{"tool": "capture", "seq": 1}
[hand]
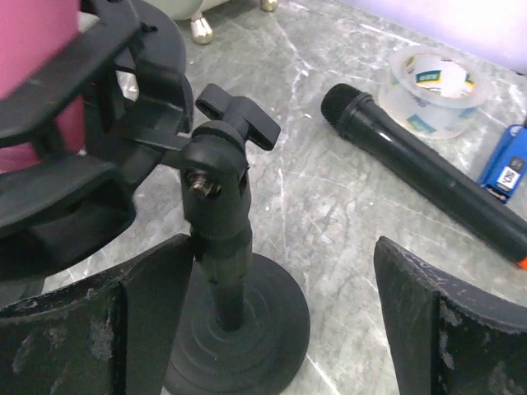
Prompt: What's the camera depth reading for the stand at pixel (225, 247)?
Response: Approximately 0.132m

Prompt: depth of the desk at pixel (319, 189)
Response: Approximately 0.327m

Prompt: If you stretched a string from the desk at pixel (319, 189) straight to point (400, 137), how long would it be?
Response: Approximately 0.090m

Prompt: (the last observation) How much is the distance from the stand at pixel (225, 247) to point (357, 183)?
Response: Approximately 0.230m

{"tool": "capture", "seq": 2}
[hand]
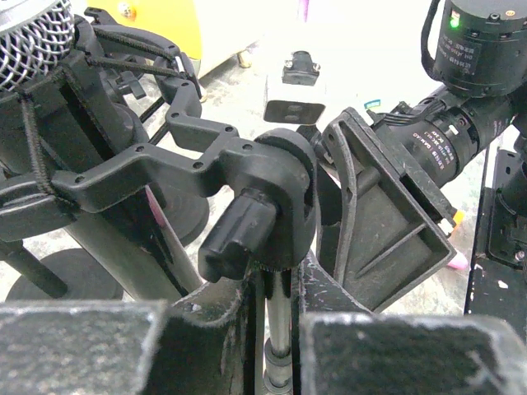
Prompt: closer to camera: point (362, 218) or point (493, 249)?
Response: Point (362, 218)

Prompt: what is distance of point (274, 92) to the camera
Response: Approximately 0.233m

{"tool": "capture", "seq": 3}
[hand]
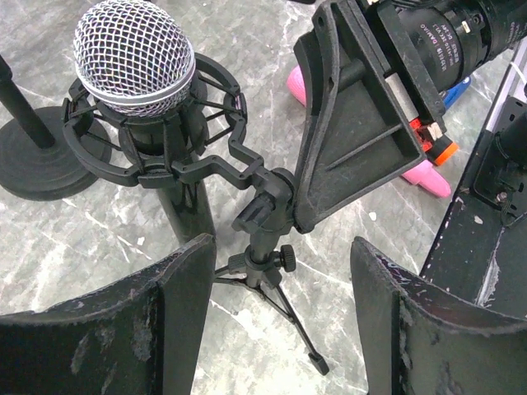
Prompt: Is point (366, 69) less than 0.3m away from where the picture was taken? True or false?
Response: True

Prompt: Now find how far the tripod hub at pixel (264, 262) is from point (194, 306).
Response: Approximately 0.146m

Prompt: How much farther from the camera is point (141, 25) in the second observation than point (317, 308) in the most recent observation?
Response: 0.189m

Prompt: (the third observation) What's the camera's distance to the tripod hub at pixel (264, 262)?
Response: Approximately 0.264m

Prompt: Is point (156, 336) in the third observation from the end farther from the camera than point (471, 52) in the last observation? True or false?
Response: False

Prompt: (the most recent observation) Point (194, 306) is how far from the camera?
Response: Approximately 0.120m

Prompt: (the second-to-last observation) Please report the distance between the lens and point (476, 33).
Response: Approximately 0.177m

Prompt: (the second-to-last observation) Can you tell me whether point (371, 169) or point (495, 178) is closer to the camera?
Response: Point (371, 169)

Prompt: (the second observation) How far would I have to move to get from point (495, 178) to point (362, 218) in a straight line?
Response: Approximately 0.385m

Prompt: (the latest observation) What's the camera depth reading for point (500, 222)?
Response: Approximately 0.395m

